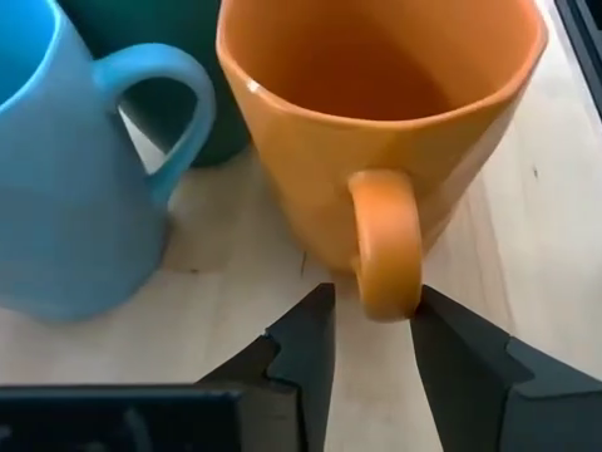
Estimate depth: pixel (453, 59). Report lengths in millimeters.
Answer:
Roughly 135 millimeters.
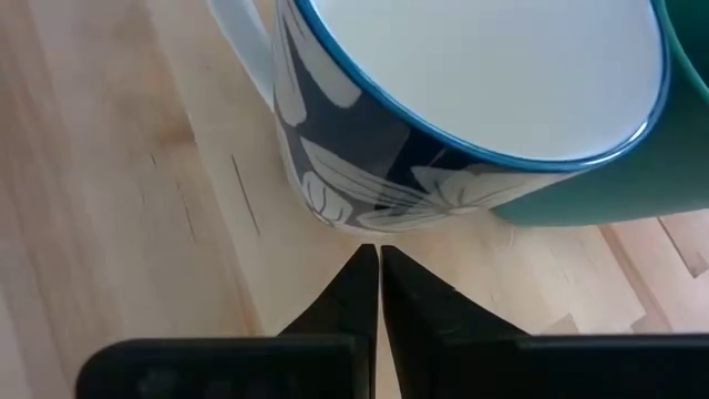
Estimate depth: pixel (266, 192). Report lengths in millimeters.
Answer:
Roughly 152 millimeters.
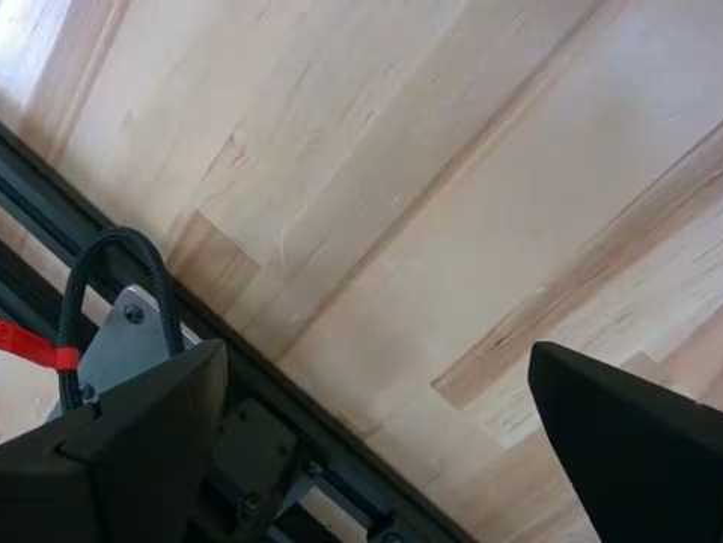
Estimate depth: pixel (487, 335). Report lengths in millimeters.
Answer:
Roughly 203 millimeters.
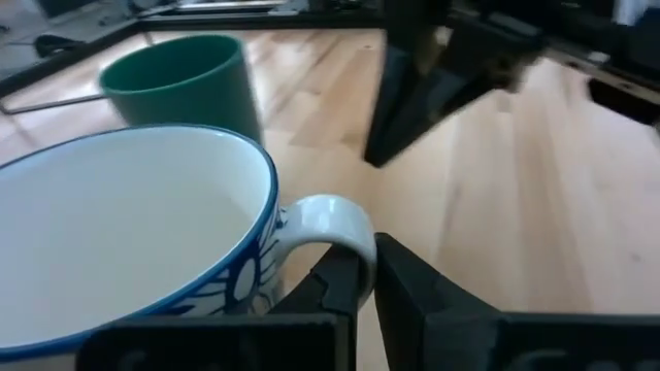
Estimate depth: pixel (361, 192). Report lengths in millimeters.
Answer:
Roughly 235 millimeters.
